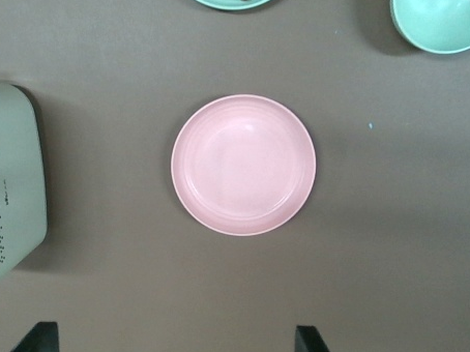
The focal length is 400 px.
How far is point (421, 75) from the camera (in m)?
0.527
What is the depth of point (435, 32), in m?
0.492
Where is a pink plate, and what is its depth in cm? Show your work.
Location: (244, 150)
Edges: (171, 165), (315, 165)
Apparent size = 315 - 171 = 144 px
Actual size: about 20.0 cm
Distance from the camera = focal length * actual size / apparent size = 400 * 20.0 / 144 = 55.6 cm
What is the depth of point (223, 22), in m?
0.527
